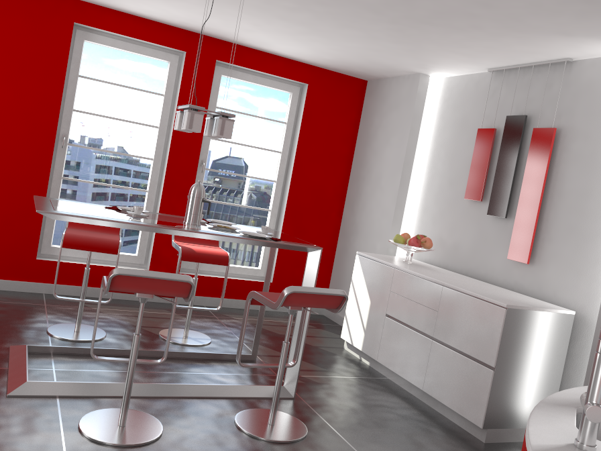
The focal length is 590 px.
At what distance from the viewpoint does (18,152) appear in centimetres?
508

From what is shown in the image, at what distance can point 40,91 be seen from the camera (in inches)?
200

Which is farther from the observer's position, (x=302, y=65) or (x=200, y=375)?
(x=302, y=65)

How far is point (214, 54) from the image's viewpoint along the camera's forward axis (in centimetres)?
567

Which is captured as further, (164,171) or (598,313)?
(164,171)

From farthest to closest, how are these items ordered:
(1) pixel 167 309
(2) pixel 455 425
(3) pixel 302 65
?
(3) pixel 302 65
(1) pixel 167 309
(2) pixel 455 425

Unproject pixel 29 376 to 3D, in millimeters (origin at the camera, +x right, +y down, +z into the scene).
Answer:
(-1574, 873, 3455)

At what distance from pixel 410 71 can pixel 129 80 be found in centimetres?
263

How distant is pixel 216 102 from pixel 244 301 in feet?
6.67

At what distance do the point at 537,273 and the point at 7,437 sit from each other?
3503mm

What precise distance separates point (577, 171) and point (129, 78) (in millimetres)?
3894

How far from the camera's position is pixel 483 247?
4836 millimetres

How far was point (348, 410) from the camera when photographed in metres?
3.86

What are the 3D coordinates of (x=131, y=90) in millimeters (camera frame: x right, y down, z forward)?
(-1581, -1261, 5512)

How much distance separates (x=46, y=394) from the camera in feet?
10.6

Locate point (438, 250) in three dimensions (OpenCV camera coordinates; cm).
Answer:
(123, 22, 534)

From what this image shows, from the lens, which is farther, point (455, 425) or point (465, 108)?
point (465, 108)

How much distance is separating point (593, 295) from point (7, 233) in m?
4.63

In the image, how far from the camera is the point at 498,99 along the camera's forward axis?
491 cm

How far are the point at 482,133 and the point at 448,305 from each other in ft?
5.32

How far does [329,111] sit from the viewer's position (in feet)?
20.6

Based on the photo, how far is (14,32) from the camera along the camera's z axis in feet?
16.2

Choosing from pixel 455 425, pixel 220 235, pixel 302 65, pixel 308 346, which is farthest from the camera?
pixel 302 65
